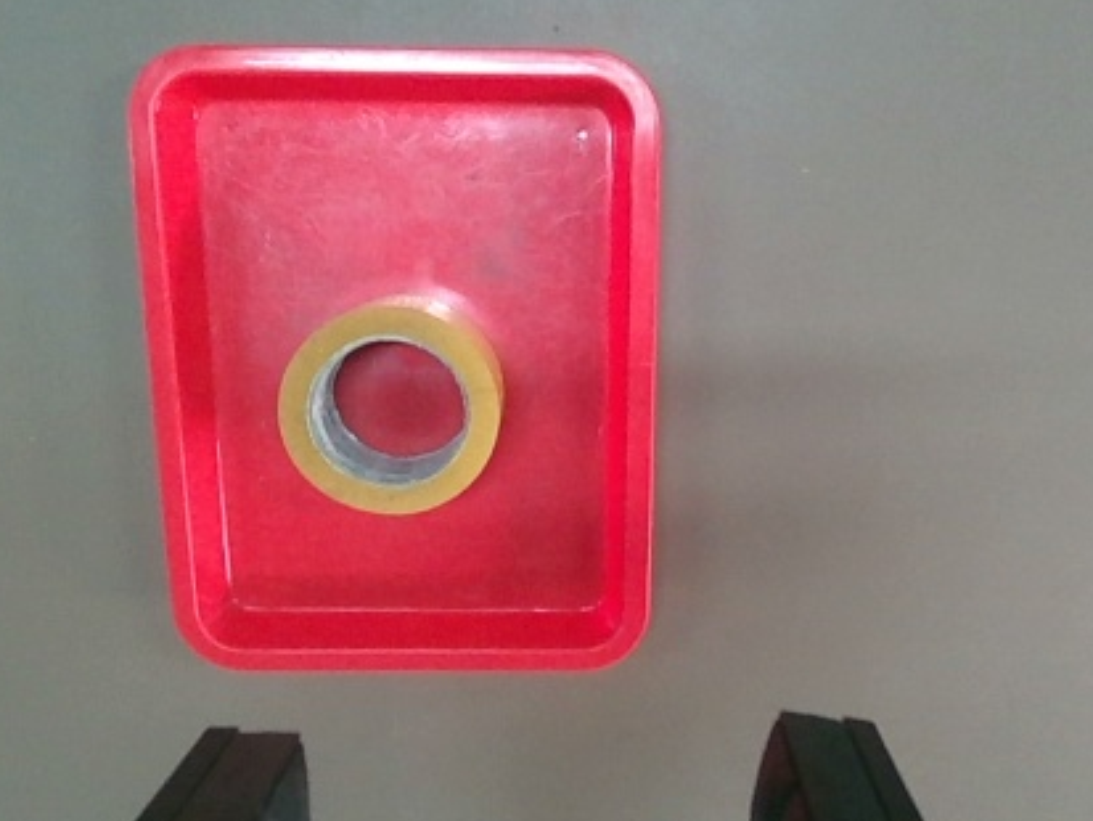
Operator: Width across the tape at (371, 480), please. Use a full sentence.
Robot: For the tape at (371, 480), the width is 11.2 cm.
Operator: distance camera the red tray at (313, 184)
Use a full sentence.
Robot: The distance between the lens and the red tray at (313, 184) is 54.0 cm.
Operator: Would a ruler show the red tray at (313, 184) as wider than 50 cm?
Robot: Nope.
